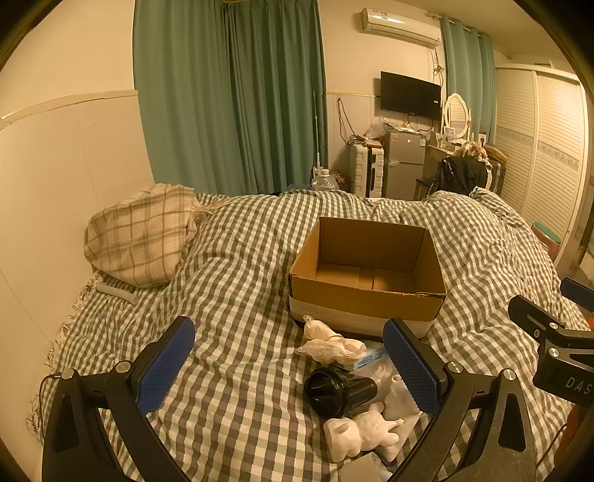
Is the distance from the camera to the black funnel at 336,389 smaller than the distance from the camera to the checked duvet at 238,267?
yes
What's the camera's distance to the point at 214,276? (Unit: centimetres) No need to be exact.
Looks like 38 centimeters.
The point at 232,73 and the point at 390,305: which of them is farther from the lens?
The point at 232,73, by depth.
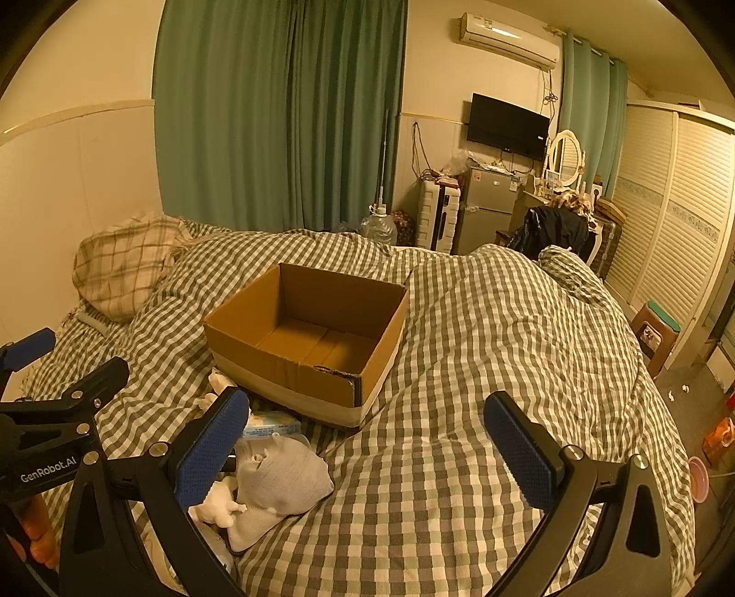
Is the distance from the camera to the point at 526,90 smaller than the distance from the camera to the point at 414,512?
no
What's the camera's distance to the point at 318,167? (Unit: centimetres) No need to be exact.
Looks like 172 centimeters.
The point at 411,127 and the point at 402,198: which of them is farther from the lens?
The point at 402,198, by depth.
